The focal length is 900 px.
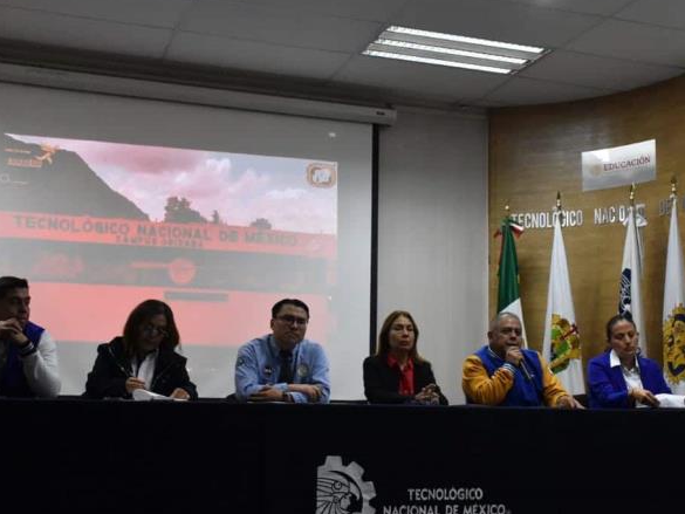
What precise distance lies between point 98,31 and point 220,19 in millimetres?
793

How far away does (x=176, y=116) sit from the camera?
20.4 ft

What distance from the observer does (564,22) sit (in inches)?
208

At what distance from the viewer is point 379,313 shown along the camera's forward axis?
6.60 metres

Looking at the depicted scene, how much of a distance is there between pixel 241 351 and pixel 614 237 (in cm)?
353

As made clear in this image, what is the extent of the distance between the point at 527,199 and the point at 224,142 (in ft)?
7.47

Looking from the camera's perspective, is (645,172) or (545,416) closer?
(545,416)

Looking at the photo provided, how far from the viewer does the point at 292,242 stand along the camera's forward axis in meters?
6.38

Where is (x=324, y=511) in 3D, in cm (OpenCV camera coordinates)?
(-5, 67, 238)

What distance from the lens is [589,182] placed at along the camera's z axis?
21.4 feet

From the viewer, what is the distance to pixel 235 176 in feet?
20.7

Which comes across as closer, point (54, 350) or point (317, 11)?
point (54, 350)

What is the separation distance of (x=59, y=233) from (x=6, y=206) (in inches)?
14.2

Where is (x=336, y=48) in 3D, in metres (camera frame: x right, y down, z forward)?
(-0.04, -1.33, 5.78)

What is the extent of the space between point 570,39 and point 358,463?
12.6 feet

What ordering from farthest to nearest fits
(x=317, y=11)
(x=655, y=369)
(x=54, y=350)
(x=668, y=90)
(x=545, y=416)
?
(x=668, y=90), (x=317, y=11), (x=655, y=369), (x=54, y=350), (x=545, y=416)

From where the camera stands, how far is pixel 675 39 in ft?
17.8

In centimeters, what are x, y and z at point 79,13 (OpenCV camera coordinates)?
(-153, -141, 529)

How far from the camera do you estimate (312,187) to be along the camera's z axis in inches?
254

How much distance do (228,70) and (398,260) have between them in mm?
1835

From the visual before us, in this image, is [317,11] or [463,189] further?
[463,189]

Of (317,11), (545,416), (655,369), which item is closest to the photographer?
(545,416)

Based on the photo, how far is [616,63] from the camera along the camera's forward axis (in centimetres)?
586
